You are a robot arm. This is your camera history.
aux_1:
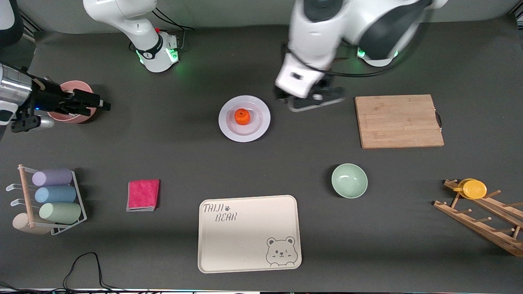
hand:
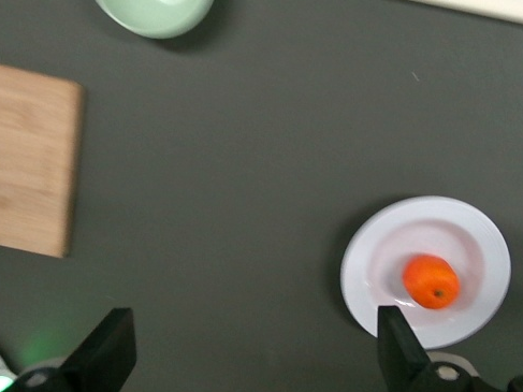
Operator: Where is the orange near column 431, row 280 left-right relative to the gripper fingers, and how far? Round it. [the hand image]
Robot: 20 cm to the right
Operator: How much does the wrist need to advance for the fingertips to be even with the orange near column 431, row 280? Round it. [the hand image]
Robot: 35 cm
